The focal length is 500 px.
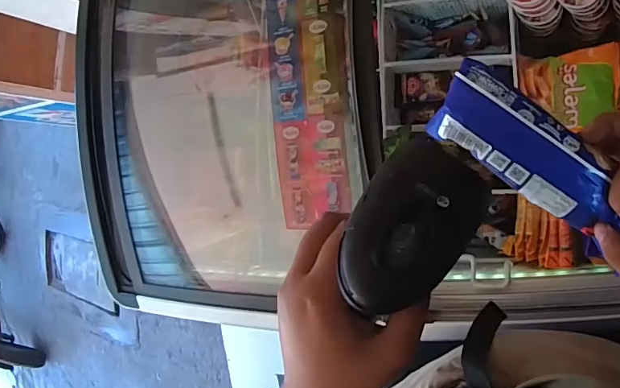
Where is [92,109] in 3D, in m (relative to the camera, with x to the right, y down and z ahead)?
(-0.389, -0.133, 0.799)

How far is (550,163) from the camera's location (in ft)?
0.87

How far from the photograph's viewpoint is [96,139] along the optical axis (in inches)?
31.58

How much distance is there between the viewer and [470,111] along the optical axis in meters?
0.28

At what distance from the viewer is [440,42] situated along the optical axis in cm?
76.7

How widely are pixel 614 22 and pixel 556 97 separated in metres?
0.21

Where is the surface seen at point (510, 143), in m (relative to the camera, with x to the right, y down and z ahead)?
(0.117, -0.029, 0.272)

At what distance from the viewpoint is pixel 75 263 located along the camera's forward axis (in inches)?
98.50

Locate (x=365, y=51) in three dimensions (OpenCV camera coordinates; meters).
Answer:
(0.062, -0.165, 0.556)

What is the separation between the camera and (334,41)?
0.59 m

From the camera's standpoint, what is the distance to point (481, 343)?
412 millimetres

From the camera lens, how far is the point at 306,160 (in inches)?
24.51

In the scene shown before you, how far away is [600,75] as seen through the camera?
0.57 meters
